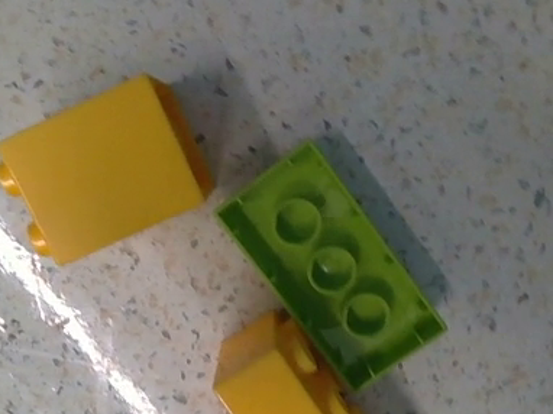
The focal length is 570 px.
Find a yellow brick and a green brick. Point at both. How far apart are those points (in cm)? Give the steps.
Yellow brick: at (281, 395), depth: about 13.7 cm
Green brick: at (298, 222), depth: about 15.0 cm
Gap across the image: about 4.3 cm
Depth gap = 15.0 - 13.7 = 1.3 cm
Total distance = sqrt(gap across the image^2 + depth gap^2) = sqrt(4.3^2 + 1.3^2) = 4.5 cm
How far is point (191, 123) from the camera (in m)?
0.16
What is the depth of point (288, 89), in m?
0.15
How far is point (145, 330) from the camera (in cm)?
16.7
